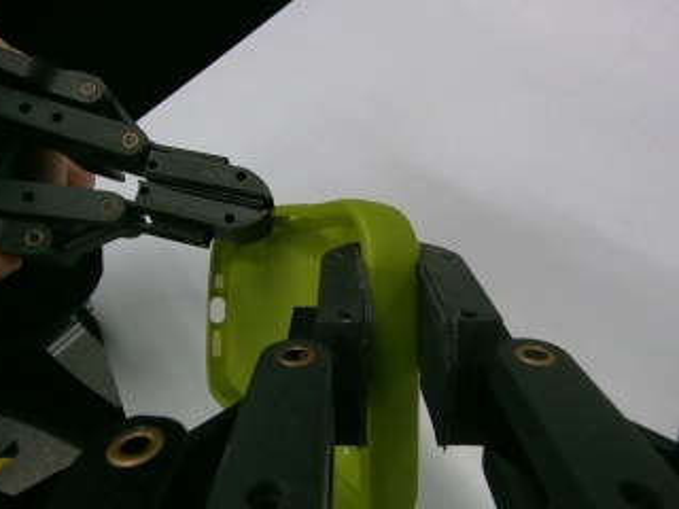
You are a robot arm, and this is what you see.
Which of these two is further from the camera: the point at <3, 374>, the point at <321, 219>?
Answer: the point at <3, 374>
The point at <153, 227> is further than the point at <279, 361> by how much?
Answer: 3.2 in
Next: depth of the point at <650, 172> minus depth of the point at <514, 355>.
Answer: 6.6 in
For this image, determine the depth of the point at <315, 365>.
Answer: 2.7 in
